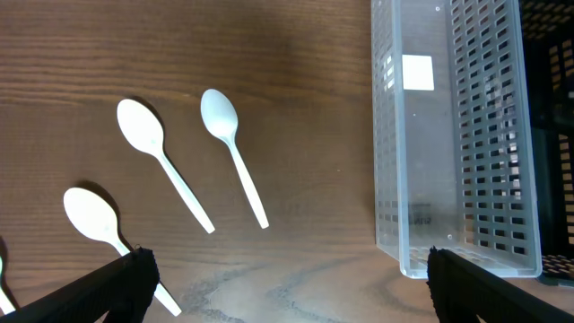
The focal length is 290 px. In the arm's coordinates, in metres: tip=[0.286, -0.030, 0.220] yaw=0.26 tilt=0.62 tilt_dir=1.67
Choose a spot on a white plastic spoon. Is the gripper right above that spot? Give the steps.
White plastic spoon: pixel (91, 212)
Spot straight below the gripper: (264, 223)
Error right in the picture ≈ -0.177 m
Error up in the picture ≈ 0.011 m
Picture right, in the arm's axes = (cos(yaw), sin(yaw)) = (cos(0.26), sin(0.26)) = (0.966, 0.257)
Picture up, in the arm's axes = (-sin(yaw), cos(yaw)) = (-0.257, 0.966)
Move = error right × picture right + error up × picture up = -0.177 × (0.966, 0.257) + 0.011 × (-0.257, 0.966) = (-0.174, -0.035) m
New position = tip + move = (0.286, -0.030) + (-0.174, -0.035) = (0.112, -0.065) m
Length of the move = √((-0.174)² + (-0.035)²) = 0.177 m
Lined up (within 0.02 m)? 0.177 ≥ 0.02, so no
